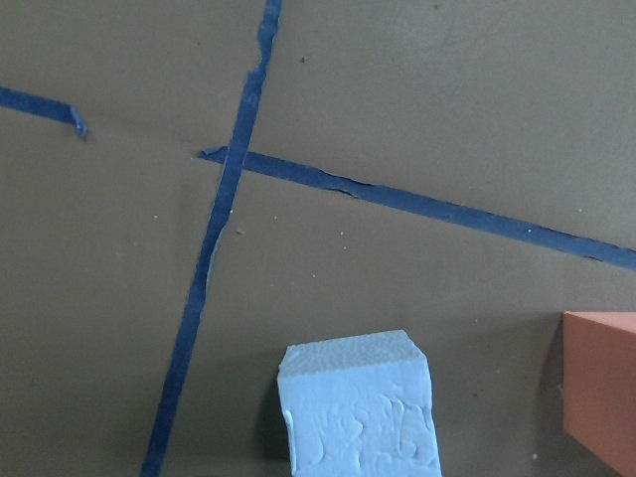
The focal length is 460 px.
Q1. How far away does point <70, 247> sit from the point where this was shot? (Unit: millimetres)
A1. 241

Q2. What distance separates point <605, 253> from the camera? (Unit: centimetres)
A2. 23.3

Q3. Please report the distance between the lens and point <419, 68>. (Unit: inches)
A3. 9.3

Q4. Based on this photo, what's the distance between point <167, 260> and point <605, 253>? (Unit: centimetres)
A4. 22.5

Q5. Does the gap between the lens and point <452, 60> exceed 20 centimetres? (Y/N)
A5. Y

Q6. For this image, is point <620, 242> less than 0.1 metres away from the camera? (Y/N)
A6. N

